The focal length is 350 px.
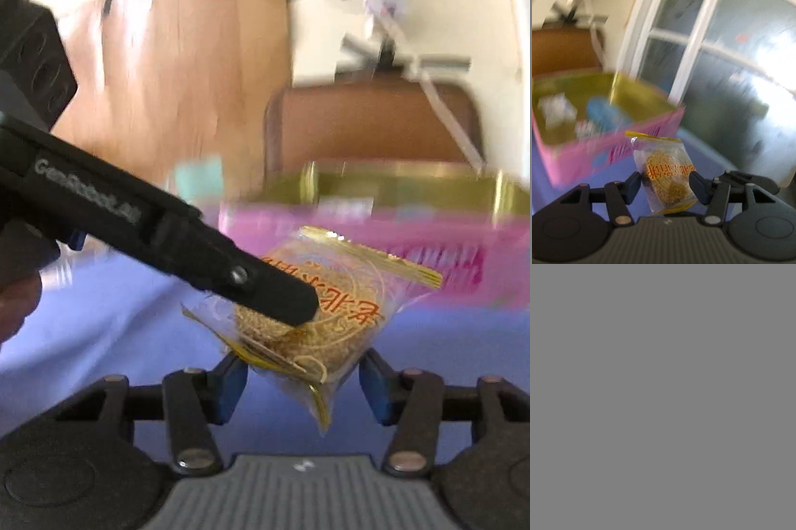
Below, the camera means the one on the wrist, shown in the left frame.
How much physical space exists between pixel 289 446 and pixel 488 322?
0.175 meters

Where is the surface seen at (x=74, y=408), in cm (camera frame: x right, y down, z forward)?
(-4.7, 3.4, 7.2)

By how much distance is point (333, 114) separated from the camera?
0.545 meters

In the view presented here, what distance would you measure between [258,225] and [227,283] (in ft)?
0.625

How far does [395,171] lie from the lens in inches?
20.10

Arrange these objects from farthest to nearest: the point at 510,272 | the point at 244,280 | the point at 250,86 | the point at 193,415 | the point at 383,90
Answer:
the point at 250,86 → the point at 383,90 → the point at 510,272 → the point at 244,280 → the point at 193,415

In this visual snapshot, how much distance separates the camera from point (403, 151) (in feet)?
1.745

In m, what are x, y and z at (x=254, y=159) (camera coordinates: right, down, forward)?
(-0.022, -0.192, 0.640)

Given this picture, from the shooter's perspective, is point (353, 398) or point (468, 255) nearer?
point (353, 398)

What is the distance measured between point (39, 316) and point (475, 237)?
0.395 meters

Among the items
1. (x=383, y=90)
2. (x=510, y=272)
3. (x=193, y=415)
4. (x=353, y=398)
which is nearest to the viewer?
(x=193, y=415)

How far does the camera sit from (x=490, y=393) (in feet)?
0.232

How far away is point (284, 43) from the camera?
0.538 metres

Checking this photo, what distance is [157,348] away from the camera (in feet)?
0.799

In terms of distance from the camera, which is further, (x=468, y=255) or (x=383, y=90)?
(x=383, y=90)

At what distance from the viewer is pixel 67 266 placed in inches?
16.90

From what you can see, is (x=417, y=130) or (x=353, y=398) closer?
(x=353, y=398)

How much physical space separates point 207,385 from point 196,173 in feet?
1.700

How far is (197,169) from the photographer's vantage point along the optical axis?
0.574 meters

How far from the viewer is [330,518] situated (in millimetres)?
41

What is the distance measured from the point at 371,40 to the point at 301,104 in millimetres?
169

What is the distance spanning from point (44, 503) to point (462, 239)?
0.267 m

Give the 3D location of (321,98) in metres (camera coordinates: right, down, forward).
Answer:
(0.088, -0.276, 0.544)
